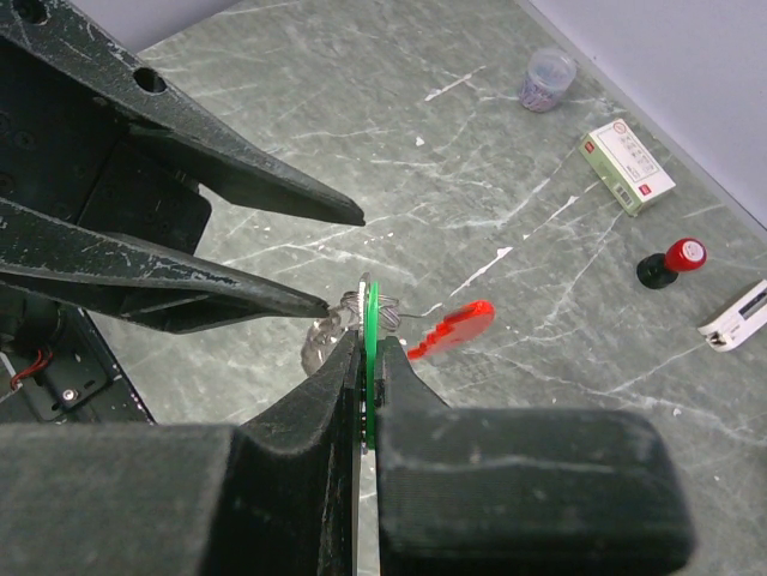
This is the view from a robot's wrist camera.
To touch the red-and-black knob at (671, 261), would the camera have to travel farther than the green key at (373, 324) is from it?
yes
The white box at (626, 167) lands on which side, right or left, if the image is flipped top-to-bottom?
right
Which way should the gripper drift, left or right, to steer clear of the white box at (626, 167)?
left
